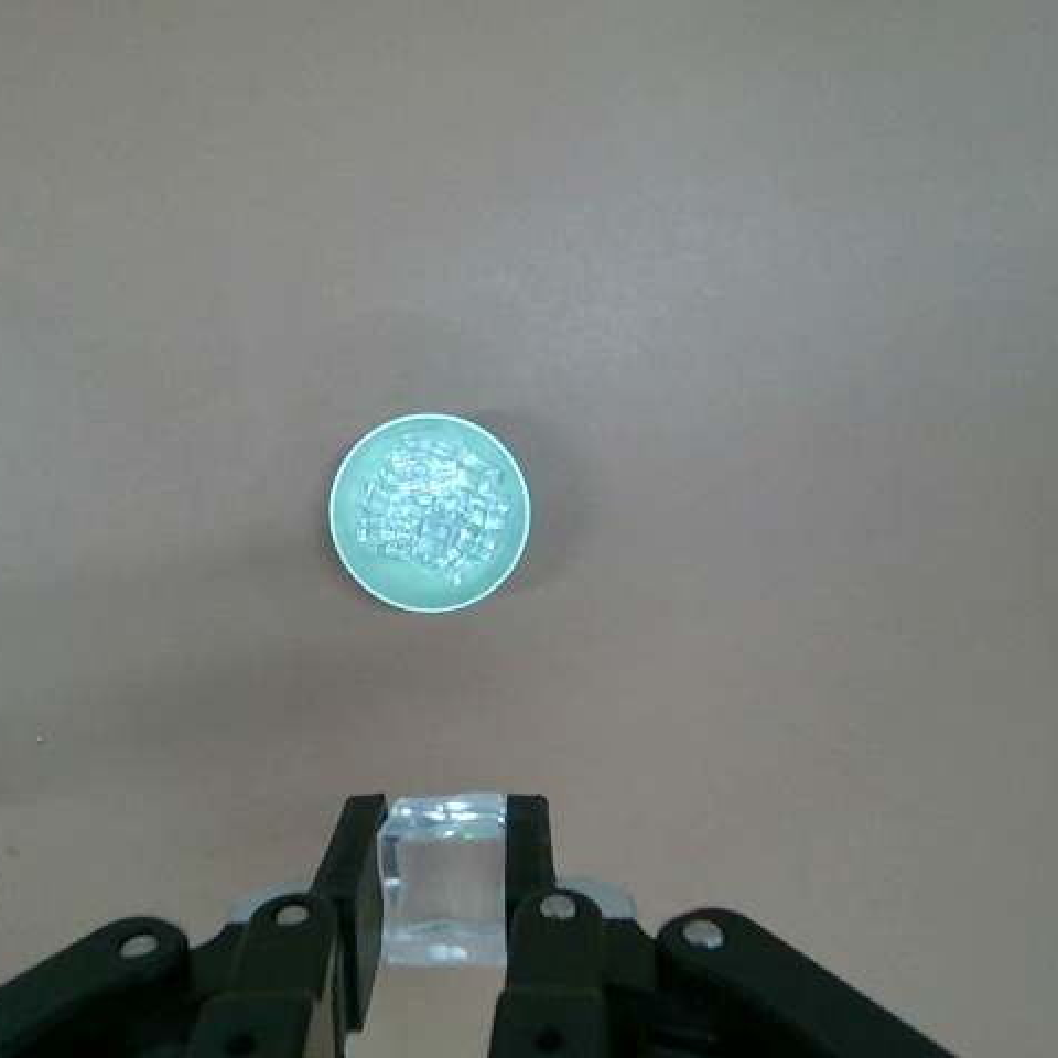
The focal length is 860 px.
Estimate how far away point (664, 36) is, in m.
0.576
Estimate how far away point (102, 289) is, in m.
0.596
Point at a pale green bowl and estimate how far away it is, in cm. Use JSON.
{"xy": [404, 585], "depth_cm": 59.8}
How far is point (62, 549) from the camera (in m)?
0.623
